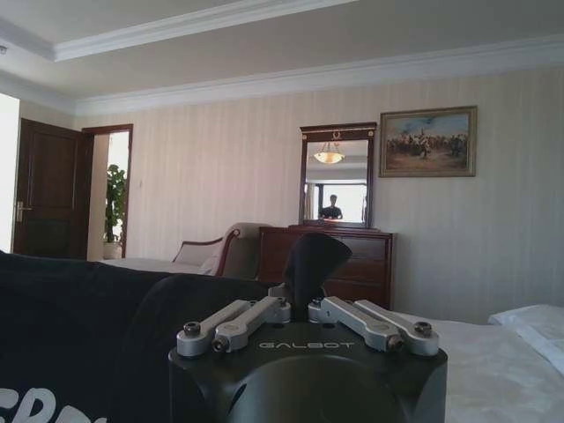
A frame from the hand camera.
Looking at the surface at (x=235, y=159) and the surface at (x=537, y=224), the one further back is the surface at (x=235, y=159).
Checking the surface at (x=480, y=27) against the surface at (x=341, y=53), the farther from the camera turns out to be the surface at (x=341, y=53).
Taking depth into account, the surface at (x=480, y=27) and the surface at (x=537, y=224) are 161 centimetres apart.
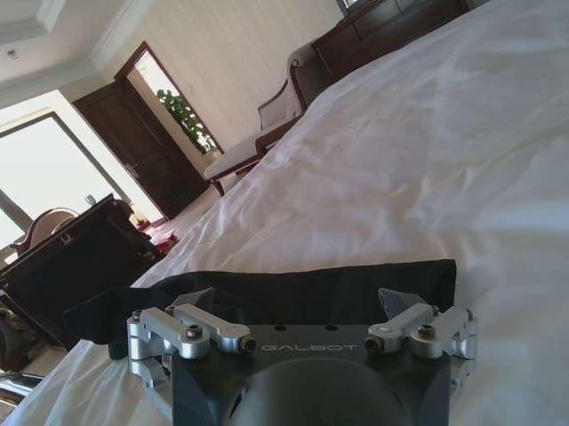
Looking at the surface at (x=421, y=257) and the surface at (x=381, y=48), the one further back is the surface at (x=381, y=48).
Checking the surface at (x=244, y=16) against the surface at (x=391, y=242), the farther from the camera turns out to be the surface at (x=244, y=16).
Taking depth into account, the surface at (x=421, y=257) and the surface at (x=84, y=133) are 541 centimetres apart.
